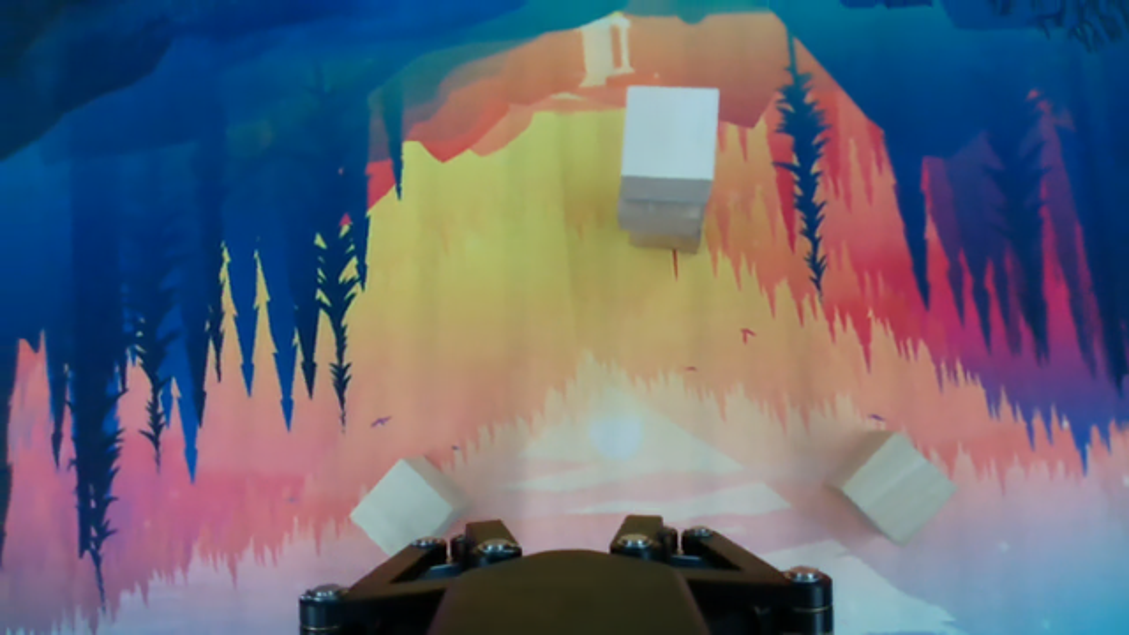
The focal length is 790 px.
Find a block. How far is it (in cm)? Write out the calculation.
Position in the image: (410, 510)
Opposite edges: (375, 543), (444, 474)
Span in the image = sqrt((444 - 375)^2 + (543 - 474)^2) = 98 px
Real span ≈ 3.8 cm
Depth = focal length * real span / span in the image = 790 * 3.8 / 98 = 30.6 cm
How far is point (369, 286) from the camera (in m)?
0.353
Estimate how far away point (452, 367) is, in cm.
34.6
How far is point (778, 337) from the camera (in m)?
0.334
